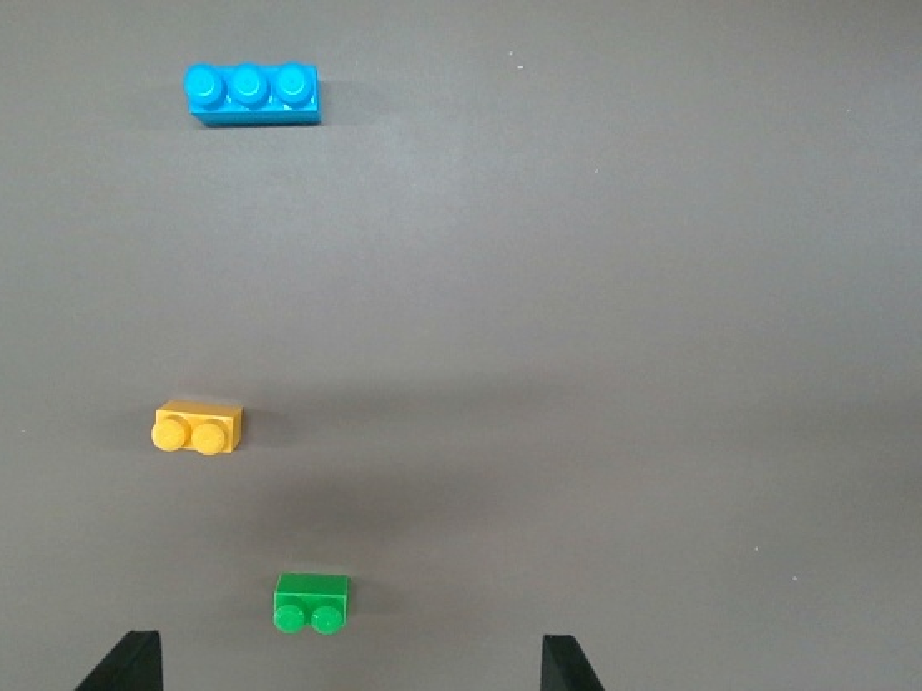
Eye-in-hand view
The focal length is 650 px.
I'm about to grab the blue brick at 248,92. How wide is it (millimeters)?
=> 43 millimeters.
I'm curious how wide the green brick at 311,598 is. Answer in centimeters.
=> 6.2 centimeters.
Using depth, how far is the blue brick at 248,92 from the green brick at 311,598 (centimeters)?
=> 40.7 centimeters.
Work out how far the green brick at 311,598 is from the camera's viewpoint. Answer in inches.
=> 22.1 inches.
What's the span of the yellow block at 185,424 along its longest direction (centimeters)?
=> 6.6 centimeters.
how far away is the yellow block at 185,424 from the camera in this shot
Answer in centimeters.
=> 51.8 centimeters.
